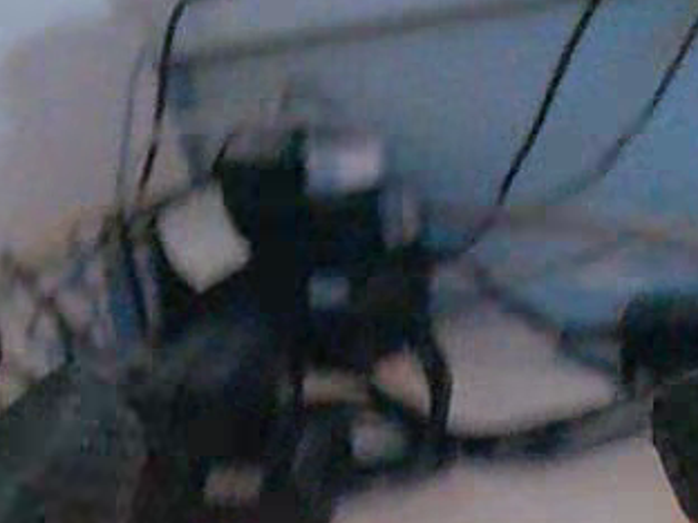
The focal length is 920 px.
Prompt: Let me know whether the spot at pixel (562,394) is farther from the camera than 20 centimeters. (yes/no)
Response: Yes.

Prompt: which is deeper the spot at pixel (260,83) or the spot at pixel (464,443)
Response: The spot at pixel (260,83).

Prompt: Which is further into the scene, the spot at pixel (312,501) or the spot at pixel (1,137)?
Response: The spot at pixel (1,137).

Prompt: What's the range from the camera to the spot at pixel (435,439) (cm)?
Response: 40.5 centimeters.

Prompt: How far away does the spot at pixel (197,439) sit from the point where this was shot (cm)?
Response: 36.5 centimeters.

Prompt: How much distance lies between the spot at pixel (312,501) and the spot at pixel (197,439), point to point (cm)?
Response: 5.3 centimeters.

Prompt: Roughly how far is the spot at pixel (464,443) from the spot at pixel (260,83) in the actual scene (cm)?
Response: 35.4 centimeters.

